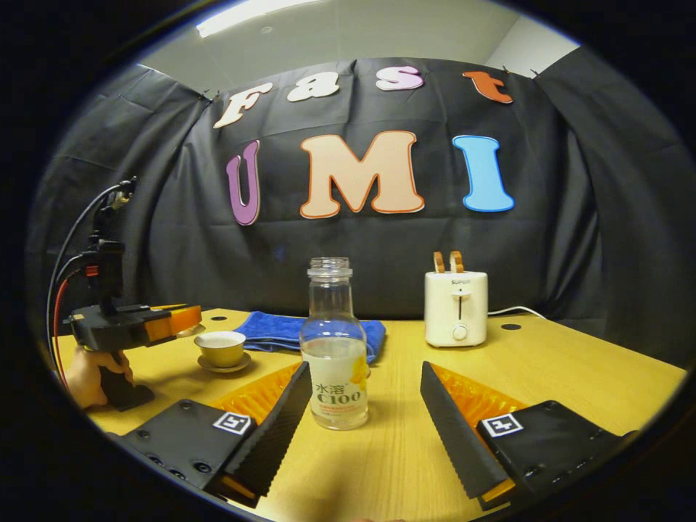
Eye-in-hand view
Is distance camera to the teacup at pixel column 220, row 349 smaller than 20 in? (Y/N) Y.
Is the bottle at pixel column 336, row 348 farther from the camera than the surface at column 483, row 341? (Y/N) N.
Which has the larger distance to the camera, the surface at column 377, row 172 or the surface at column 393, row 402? surface at column 377, row 172
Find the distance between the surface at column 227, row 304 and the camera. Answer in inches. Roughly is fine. 32
